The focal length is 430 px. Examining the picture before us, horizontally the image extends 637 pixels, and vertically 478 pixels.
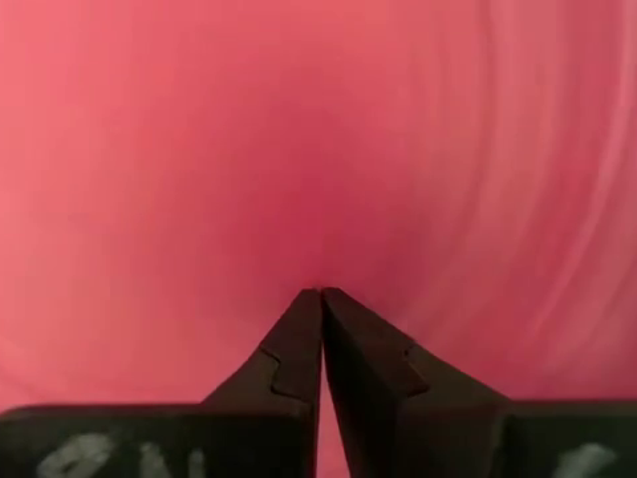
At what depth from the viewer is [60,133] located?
0.101 metres

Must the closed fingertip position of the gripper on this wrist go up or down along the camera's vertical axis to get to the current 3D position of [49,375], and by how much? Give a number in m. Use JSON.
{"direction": "down", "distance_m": 0.022}

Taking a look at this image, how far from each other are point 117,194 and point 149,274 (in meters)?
0.022

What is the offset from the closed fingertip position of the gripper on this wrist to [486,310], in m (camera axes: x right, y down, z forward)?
(0.043, 0.000, 0.007)

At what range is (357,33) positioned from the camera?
0.098 m

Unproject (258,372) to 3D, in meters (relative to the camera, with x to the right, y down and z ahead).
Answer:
(-0.009, 0.020, 0.065)

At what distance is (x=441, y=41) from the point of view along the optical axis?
9.9cm

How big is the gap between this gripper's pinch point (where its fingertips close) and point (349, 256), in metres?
0.016

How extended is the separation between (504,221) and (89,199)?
10.5cm

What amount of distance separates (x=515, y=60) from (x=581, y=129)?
0.022m

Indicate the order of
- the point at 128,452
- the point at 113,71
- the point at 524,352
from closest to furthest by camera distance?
1. the point at 128,452
2. the point at 113,71
3. the point at 524,352

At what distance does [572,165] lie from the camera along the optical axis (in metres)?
0.106

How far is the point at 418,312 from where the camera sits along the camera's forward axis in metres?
0.116

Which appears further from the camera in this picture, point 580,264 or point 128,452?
point 580,264

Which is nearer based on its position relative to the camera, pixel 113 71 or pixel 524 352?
pixel 113 71

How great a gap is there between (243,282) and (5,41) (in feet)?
0.269

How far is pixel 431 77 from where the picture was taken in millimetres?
101

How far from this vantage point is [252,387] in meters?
0.061

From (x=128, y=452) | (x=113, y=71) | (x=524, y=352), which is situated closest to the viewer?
(x=128, y=452)

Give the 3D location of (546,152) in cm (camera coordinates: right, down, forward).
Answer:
(5.3, -2.0, 10.6)

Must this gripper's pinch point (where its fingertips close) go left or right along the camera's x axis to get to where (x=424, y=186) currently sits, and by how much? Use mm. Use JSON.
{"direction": "right", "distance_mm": 25}

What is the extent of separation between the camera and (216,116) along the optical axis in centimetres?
10.1

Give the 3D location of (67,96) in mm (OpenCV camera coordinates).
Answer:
(-61, -35, 98)

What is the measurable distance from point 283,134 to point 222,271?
0.038 metres

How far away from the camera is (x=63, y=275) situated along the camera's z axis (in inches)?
4.38

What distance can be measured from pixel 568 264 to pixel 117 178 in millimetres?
115
